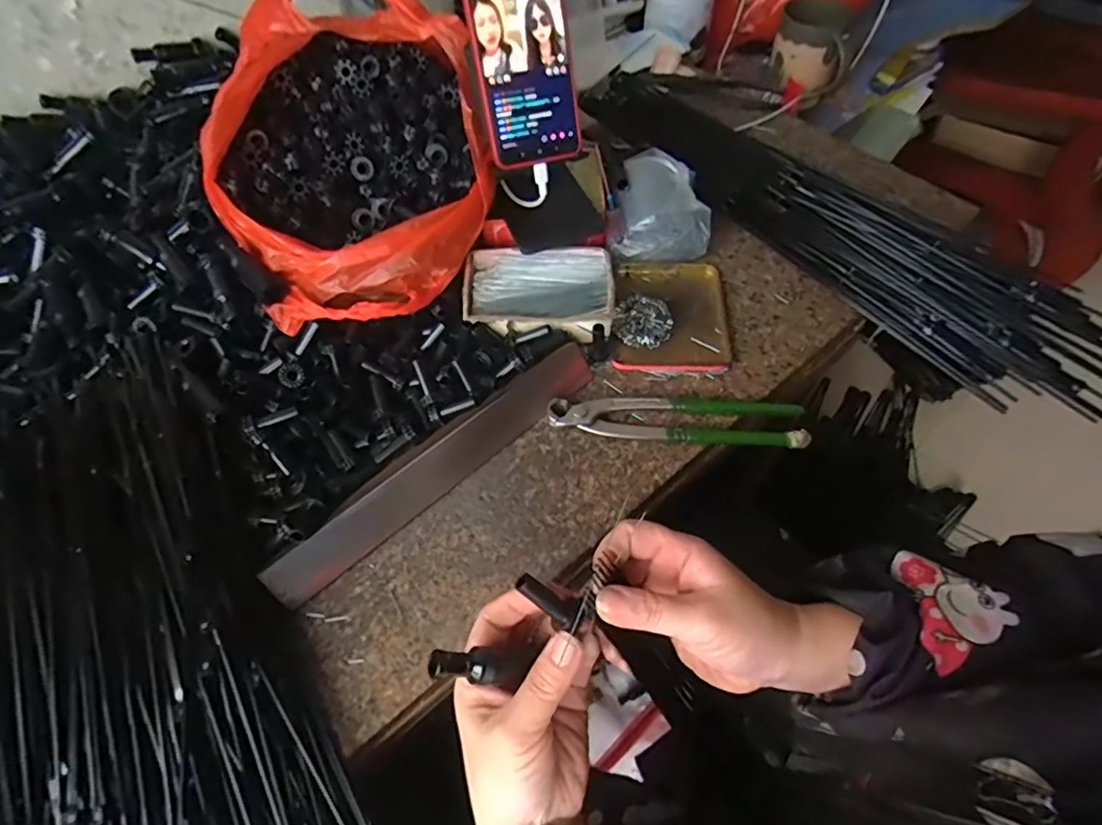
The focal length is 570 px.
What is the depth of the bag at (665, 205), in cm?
54.8
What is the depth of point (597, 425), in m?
0.442
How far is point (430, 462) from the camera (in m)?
0.416
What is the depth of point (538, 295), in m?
0.486
